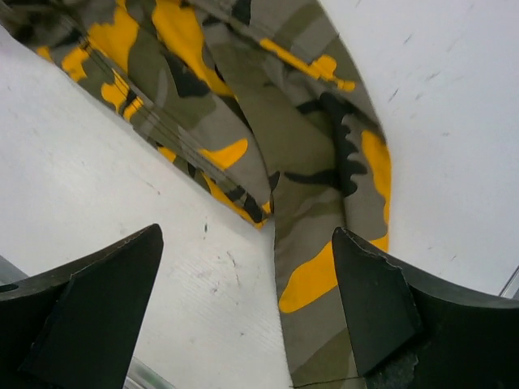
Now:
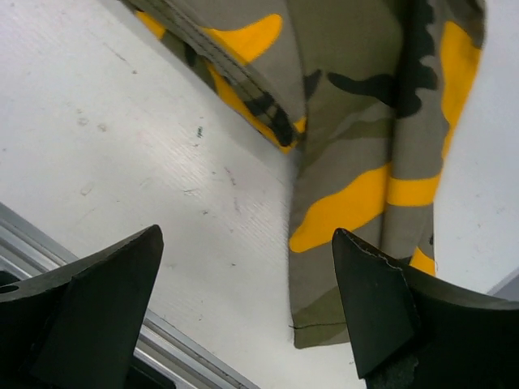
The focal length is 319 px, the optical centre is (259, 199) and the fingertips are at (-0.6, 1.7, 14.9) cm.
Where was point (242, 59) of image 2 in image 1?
[222, 166]
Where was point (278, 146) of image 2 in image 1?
[253, 224]
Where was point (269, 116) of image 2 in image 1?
[242, 201]
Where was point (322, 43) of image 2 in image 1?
[277, 153]
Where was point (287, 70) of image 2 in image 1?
[254, 171]
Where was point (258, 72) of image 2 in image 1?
[233, 174]
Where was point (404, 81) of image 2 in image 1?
[341, 172]
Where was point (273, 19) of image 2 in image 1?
[243, 142]
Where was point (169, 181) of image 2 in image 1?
[186, 267]
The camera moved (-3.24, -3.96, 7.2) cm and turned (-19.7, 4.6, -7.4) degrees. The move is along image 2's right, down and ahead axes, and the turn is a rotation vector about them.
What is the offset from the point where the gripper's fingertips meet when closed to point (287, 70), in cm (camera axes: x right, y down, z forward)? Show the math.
Same point in image 1: (254, 171)
Lens distortion: small
Without the rotation = (254, 171) rotated by (19.7, -4.6, 7.4) degrees = (238, 50)
Shift in x = 238 − 287 = -49 px
Pixels from centre = 238 − 259 = -21 px
Depth = (focal length × move right − pixels from centre × move ahead) ÷ shift = (319 × (-3.24) − (-21) × 7.2) ÷ (-49) = (-1033.56 − (-151.2)) ÷ (-49) = -882.36 ÷ (-49) = 18.0 cm
Right of the camera = (x − centre x) × depth ÷ focal length = (287 − 259) × 18.0 ÷ 319 = 1.6 cm
Down from the camera = (y − centre y) × depth ÷ focal length = (70 − 199) × 18.0 ÷ 319 = -7.3 cm
Offset = (right, down, depth) − fingertips = (1.6, -7.3, 18.0) − (-0.6, 1.7, 14.9) = (2.2, -9.0, 3.1) cm
Is that point where the fingertips would close? no
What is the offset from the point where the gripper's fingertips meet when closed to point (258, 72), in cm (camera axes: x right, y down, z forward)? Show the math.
Same point in image 1: (233, 174)
Lens distortion: small
Without the rotation = (233, 174) rotated by (19.7, -4.6, 7.4) degrees = (215, 50)
Shift in x = 215 − 258 = -43 px
Pixels from centre = 215 − 259 = -44 px
Depth = (focal length × move right − pixels from centre × move ahead) ÷ shift = (319 × (-3.24) − (-44) × 7.2) ÷ (-43) = (-1033.56 − (-316.8)) ÷ (-43) = -716.76 ÷ (-43) = 16.7 cm
Right of the camera = (x − centre x) × depth ÷ focal length = (258 − 259) × 16.7 ÷ 319 = -0.1 cm
Down from the camera = (y − centre y) × depth ÷ focal length = (72 − 199) × 16.7 ÷ 319 = -6.6 cm
Offset = (right, down, depth) − fingertips = (-0.1, -6.6, 16.7) − (-0.6, 1.7, 14.9) = (0.5, -8.3, 1.8) cm
Is that point where the fingertips would close? no
